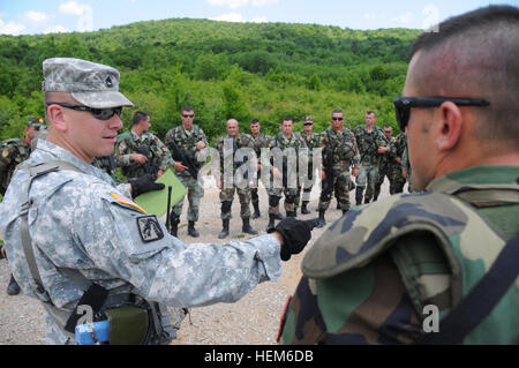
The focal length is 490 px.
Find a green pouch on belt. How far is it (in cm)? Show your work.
Pixel: (127, 325)
Edge pixels: (108, 331), (147, 320)
Size in pixels = √((147 − 108)² + (331 − 320)²) = 41 px
Physical size ≈ 9.5 cm
Depth = focal length × physical size ÷ size in pixels = 490 × 9.5 ÷ 41 = 113.5 cm
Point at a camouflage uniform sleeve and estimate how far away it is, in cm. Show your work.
Pixel: (165, 254)
Edge pixels: (43, 215), (278, 277)
Size in pixels = √((278 − 43)² + (277 − 215)²) = 243 px
Physical size ≈ 53.4 cm
Depth = focal length × physical size ÷ size in pixels = 490 × 53.4 ÷ 243 = 107.7 cm
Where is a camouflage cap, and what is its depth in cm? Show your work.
Pixel: (84, 82)
Edge pixels: (43, 67), (133, 104)
Size in pixels = √((133 − 43)² + (104 − 67)²) = 97 px
Physical size ≈ 24.7 cm
Depth = focal length × physical size ÷ size in pixels = 490 × 24.7 ÷ 97 = 124.8 cm
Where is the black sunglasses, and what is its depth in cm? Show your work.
Pixel: (428, 103)
Edge pixels: (395, 110), (487, 100)
Size in pixels = √((487 − 395)² + (110 − 100)²) = 93 px
Physical size ≈ 16.5 cm
Depth = focal length × physical size ÷ size in pixels = 490 × 16.5 ÷ 93 = 86.9 cm
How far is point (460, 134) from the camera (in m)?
0.83
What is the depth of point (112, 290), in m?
1.19
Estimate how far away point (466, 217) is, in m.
0.73
